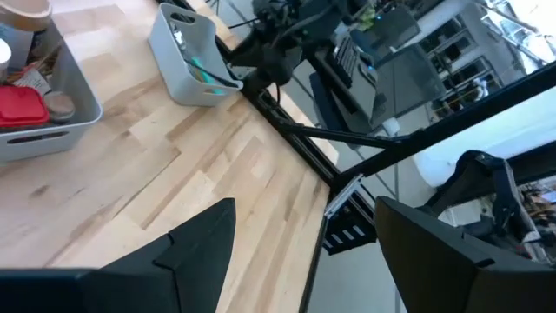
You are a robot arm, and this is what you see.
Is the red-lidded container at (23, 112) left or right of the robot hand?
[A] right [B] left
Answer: B
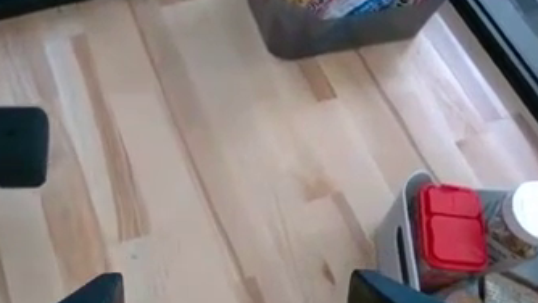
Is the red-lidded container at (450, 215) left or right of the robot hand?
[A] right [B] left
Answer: A
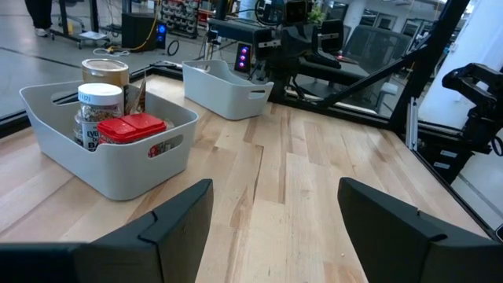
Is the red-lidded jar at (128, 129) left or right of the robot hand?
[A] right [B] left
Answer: B
